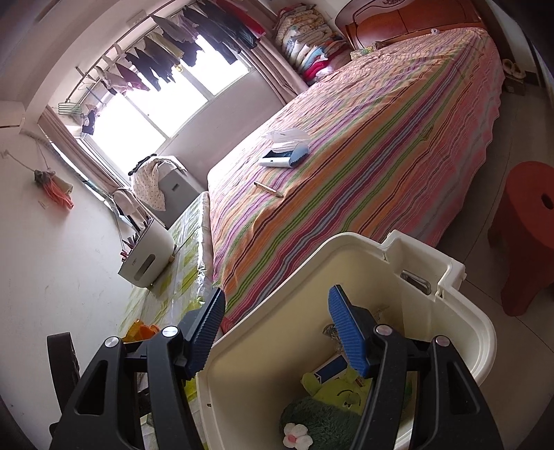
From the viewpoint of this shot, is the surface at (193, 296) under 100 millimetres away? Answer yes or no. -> no
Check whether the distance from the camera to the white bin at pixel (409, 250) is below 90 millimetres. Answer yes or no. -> no
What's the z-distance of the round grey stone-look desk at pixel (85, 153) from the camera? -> not in frame
